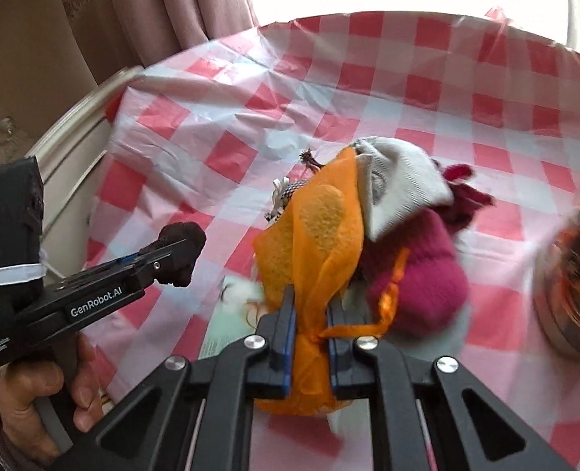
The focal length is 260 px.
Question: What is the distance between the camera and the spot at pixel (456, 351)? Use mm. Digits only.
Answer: 138

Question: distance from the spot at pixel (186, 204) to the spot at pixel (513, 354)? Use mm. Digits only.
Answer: 364

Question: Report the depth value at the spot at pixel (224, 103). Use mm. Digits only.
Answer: 317

